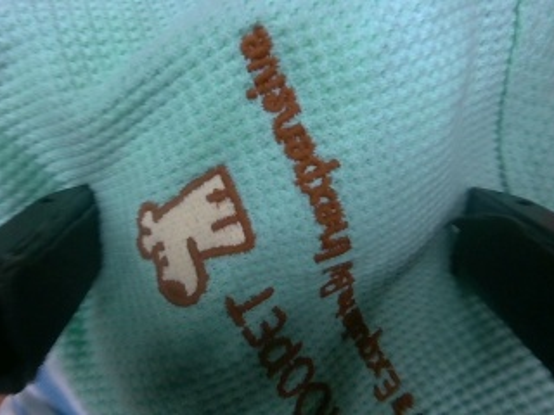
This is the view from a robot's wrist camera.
Q: What is the depth value of the mint cloth at (x=366, y=78)? Use a full sentence.
A: The range from the camera to the mint cloth at (x=366, y=78) is 7.6 centimeters.
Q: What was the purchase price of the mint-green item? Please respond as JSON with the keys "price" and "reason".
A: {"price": null, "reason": "The price cannot be determined from the photo."}
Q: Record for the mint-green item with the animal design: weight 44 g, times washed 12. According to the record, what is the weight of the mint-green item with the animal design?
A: 44 g
Q: Work out how far the spot at (x=11, y=95) is from the camera's viewpoint. Use a full sentence.
A: From the look of it, the spot at (x=11, y=95) is 7.6 centimeters from the camera.
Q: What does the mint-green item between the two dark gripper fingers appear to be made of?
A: It appears to be made of a soft, textured woven fabric.
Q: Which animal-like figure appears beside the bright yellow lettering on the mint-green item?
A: The lettering is brown, not yellow.
Q: Compute the depth of the spot at (x=123, y=248) in camera coordinates. Use a full sentence.
A: The z-distance from the camera to the spot at (x=123, y=248) is 8.3 centimeters.
